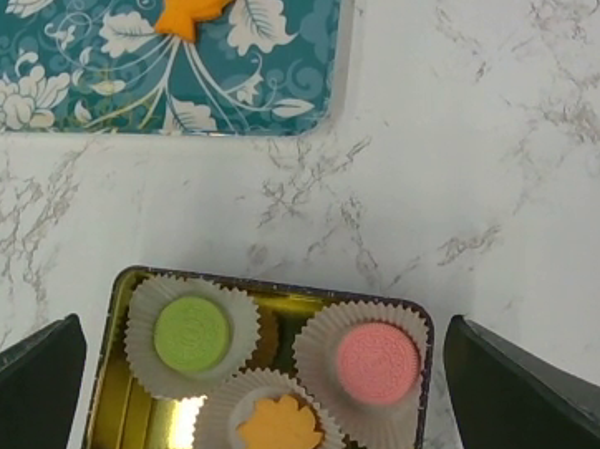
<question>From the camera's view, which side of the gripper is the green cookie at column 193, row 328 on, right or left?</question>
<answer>left</answer>
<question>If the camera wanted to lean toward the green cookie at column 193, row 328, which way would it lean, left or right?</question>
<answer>left</answer>
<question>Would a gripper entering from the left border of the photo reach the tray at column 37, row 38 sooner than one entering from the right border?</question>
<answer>yes</answer>
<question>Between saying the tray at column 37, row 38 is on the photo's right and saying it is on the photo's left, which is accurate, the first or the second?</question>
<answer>the second</answer>
